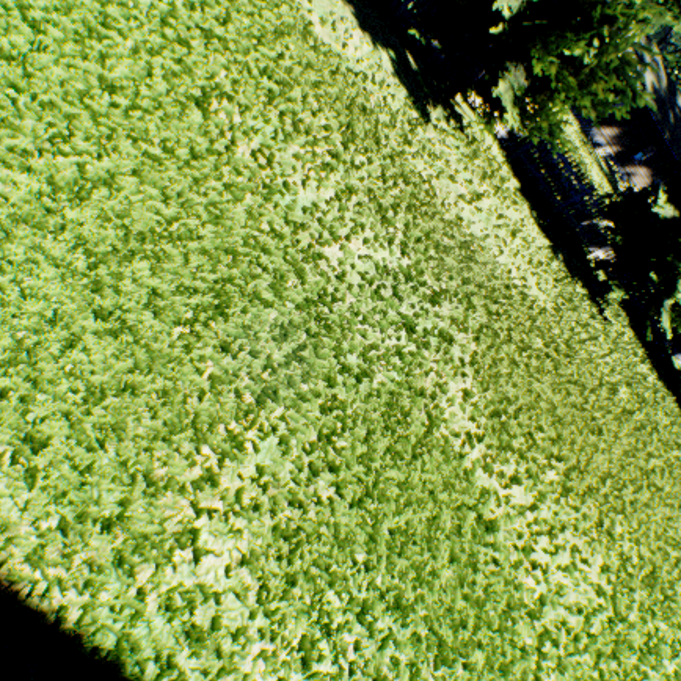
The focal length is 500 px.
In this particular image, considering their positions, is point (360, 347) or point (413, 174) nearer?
point (360, 347)

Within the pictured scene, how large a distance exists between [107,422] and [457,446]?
380 cm

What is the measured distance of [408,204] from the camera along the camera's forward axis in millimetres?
7254

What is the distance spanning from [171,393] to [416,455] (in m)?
2.55

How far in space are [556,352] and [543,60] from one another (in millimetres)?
5184

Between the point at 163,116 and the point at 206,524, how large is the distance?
335 centimetres

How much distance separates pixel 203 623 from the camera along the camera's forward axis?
3038 mm

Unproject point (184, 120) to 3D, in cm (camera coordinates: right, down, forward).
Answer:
(-141, -203, 459)

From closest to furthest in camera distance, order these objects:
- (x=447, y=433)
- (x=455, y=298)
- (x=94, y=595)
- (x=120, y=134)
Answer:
1. (x=94, y=595)
2. (x=120, y=134)
3. (x=447, y=433)
4. (x=455, y=298)

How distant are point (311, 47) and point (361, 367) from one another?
5.08m

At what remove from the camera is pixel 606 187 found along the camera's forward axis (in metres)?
29.2

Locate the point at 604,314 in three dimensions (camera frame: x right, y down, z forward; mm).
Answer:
(7647, -774, 13802)

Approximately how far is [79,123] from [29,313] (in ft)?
5.32

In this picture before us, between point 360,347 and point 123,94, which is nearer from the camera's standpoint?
point 123,94

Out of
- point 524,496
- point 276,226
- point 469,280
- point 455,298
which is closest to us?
point 276,226

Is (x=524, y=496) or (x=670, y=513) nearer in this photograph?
(x=524, y=496)

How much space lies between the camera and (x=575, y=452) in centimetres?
791

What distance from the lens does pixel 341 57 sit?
7.70 m

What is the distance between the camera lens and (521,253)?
34.6 ft

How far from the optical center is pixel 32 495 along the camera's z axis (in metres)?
2.78

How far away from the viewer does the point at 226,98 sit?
521 centimetres

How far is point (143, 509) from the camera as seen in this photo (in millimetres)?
3121

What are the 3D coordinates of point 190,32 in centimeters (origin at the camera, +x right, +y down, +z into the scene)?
(-156, -327, 521)
